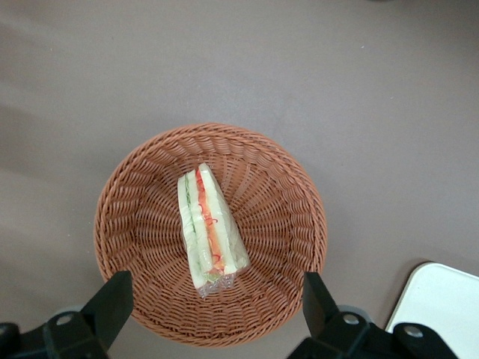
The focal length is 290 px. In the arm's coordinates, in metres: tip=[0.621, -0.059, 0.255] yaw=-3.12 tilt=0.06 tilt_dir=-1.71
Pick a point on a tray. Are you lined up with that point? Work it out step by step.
Tray: pixel (441, 307)
Where the gripper would land: (228, 211)
Gap right in the image ≈ 0.315 m
Gap up in the image ≈ -0.167 m
Image right, in the arm's axes = (cos(yaw), sin(yaw)) = (cos(-3.12), sin(-3.12)) = (-1.000, -0.022)
Image up, in the arm's axes = (-sin(yaw), cos(yaw)) = (0.022, -1.000)
Move = gap right * image right + gap up * image up = 0.315 * (-1.000, -0.022) + (-0.167) * (0.022, -1.000) = (-0.319, 0.160) m
New position = tip + move = (0.621, -0.059) + (-0.319, 0.160) = (0.302, 0.101) m
Distance to move = sqrt((-0.319)^2 + 0.160^2) = 0.357 m
Lined up (within 0.02 m)? 0.357 >= 0.02, so no
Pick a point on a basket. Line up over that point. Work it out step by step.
Basket: pixel (135, 194)
Where the gripper would land: (228, 211)
Gap right in the image ≈ -0.125 m
Gap up in the image ≈ 0.016 m
Image right, in the arm's axes = (cos(yaw), sin(yaw)) = (cos(-3.12), sin(-3.12)) = (-1.000, -0.022)
Image up, in the arm's axes = (-sin(yaw), cos(yaw)) = (0.022, -1.000)
Move = gap right * image right + gap up * image up = -0.125 * (-1.000, -0.022) + 0.016 * (0.022, -1.000) = (0.125, -0.013) m
New position = tip + move = (0.621, -0.059) + (0.125, -0.013) = (0.746, -0.072) m
Distance to move = sqrt(0.125^2 + (-0.013)^2) = 0.126 m
Already lined up (within 0.02 m)? 0.126 >= 0.02, so no
